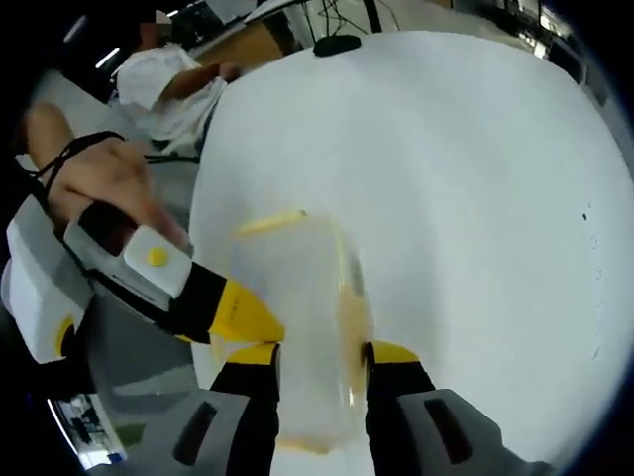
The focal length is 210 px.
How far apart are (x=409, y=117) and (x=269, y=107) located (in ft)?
0.734

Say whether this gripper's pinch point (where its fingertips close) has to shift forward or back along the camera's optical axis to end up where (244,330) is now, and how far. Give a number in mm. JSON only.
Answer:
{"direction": "back", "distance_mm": 39}

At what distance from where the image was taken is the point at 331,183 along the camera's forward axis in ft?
0.730

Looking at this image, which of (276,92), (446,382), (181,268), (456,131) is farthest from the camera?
(276,92)

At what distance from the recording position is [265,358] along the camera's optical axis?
3.42 inches

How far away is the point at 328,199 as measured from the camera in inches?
8.65

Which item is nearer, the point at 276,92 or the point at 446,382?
the point at 446,382

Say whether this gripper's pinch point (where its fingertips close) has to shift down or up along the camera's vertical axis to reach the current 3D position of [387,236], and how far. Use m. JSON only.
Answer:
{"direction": "up", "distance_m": 0.063}

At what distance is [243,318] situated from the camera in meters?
0.089

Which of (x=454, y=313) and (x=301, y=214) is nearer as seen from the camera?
(x=454, y=313)

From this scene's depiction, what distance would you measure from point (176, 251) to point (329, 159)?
20.1 cm

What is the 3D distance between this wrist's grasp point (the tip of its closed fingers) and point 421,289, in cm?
9.4

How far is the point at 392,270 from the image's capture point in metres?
0.185

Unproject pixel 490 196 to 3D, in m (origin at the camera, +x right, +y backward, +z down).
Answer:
(0.180, -0.164, -0.050)

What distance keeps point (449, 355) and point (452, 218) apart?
0.433 feet

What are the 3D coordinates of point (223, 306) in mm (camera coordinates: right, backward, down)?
(-43, -83, 28)

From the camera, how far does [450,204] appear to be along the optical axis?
17.8 cm

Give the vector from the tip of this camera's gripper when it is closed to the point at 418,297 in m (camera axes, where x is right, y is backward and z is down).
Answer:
(0.078, -0.045, -0.006)

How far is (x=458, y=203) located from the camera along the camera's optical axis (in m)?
0.175

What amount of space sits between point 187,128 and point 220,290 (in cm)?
71.3

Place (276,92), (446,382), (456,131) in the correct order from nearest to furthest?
1. (446,382)
2. (456,131)
3. (276,92)

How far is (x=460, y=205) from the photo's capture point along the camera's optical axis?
174mm

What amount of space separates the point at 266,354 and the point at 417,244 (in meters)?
0.158

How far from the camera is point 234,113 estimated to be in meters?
0.323

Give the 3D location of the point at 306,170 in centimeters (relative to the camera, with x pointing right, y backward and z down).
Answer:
(-1.7, -23.7, -8.7)

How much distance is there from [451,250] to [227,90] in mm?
550

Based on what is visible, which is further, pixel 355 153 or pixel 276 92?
pixel 276 92
